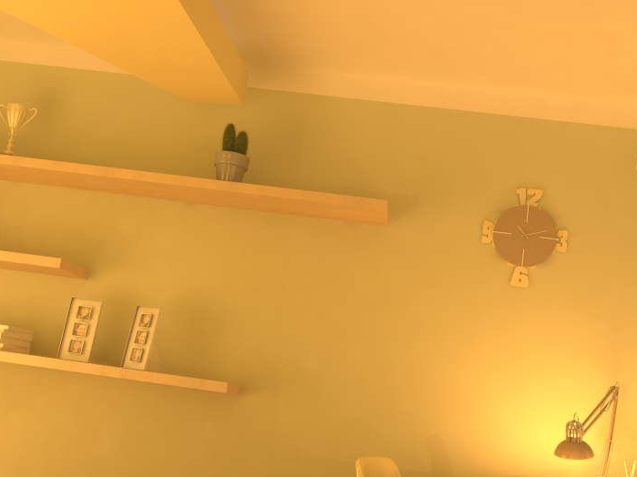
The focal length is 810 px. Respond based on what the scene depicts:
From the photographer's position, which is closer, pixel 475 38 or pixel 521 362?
pixel 475 38

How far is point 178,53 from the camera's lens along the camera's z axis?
3.08 meters

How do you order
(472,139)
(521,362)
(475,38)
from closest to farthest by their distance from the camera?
(475,38) → (521,362) → (472,139)

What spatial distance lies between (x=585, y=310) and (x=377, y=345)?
0.89 m

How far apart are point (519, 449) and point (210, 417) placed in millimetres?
1300

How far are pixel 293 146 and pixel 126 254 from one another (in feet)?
2.89

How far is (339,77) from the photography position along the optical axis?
12.1 ft

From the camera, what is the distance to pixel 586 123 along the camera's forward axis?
11.5 feet

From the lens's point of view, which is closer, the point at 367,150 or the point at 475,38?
the point at 475,38

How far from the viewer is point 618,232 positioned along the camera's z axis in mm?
3395

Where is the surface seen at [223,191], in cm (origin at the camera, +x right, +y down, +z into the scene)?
(-38, -19, 332)

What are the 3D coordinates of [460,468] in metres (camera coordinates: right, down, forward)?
(0.58, 0.95, 3.26)

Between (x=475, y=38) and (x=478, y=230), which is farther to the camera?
(x=478, y=230)

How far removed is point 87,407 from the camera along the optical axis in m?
3.48

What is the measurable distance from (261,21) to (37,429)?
76.9 inches

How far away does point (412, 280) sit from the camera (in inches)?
136

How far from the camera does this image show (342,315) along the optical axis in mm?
3446

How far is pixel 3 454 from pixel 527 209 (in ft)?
8.11

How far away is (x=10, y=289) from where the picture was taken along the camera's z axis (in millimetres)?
3626

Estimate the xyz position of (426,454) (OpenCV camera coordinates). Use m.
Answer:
(0.45, 0.89, 3.29)

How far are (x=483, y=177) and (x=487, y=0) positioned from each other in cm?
89

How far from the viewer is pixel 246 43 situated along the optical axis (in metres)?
3.49

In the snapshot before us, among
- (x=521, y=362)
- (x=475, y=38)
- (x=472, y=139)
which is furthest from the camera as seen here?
(x=472, y=139)
